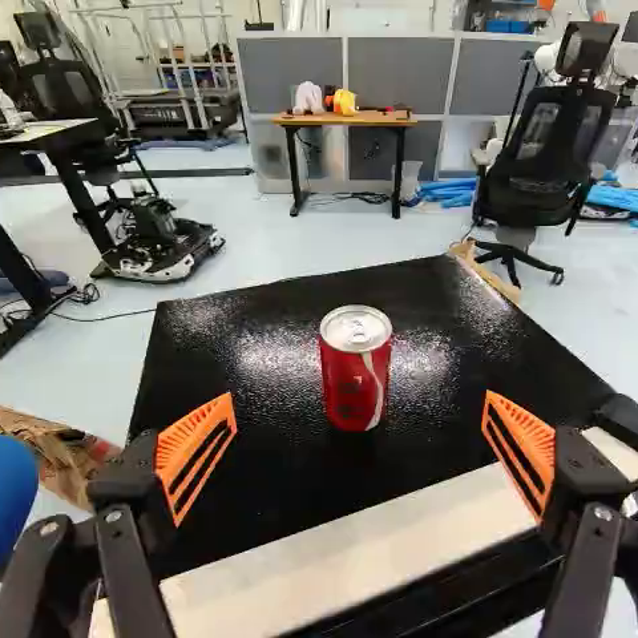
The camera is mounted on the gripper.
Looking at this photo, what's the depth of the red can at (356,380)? Around 23.8 centimetres
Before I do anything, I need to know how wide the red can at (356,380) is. Around 5.3 centimetres
